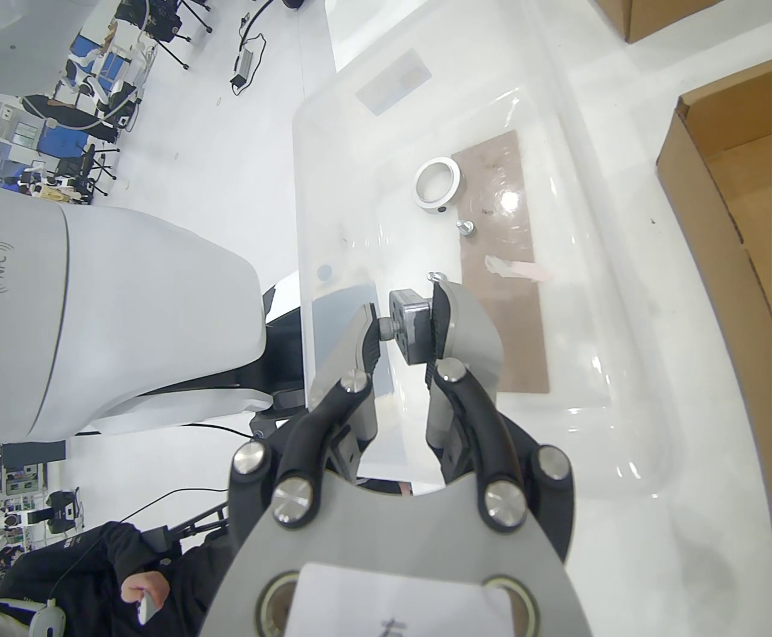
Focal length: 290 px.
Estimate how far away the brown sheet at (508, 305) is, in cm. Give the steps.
Actual span ≈ 21.7 cm
Opposite edges: (477, 145), (526, 393)
Span in the image = √((526 − 477)² + (393 − 145)²) = 253 px
Depth = focal length × actual span / span in the image = 290 × 21.7 / 253 = 24.9 cm
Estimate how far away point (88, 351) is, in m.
0.206
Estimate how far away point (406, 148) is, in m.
0.301
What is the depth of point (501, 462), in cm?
6.4
